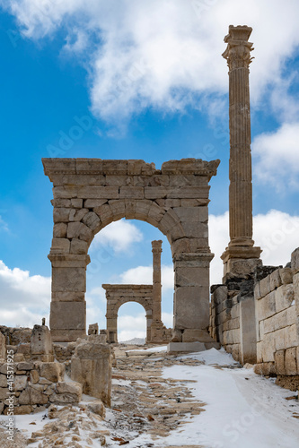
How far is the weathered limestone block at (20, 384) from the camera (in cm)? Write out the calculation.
Edges: (20, 375), (20, 391)
Real size ≈ 17.9 cm
Apparent size = 391 − 375 = 16 px
Focal length ≈ 510 px
Depth = focal length × real size ÷ apparent size = 510 × 17.9 ÷ 16 = 570.6 cm
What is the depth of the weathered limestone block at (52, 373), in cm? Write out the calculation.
Edges: (39, 371), (64, 371)
Real size ≈ 27.9 cm
Apparent size = 64 − 39 = 25 px
Depth = focal length × real size ÷ apparent size = 510 × 27.9 ÷ 25 = 569.2 cm
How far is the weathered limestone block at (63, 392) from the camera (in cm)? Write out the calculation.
Edges: (49, 396), (81, 396)
Real size ≈ 35.2 cm
Apparent size = 81 − 49 = 32 px
Depth = focal length × real size ÷ apparent size = 510 × 35.2 ÷ 32 = 561.0 cm
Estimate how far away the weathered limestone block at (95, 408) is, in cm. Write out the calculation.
Edges: (88, 403), (105, 412)
Real size ≈ 21.5 cm
Apparent size = √((105 − 88)² + (412 − 403)²) = 19 px
Depth = focal length × real size ÷ apparent size = 510 × 21.5 ÷ 19 = 577.1 cm
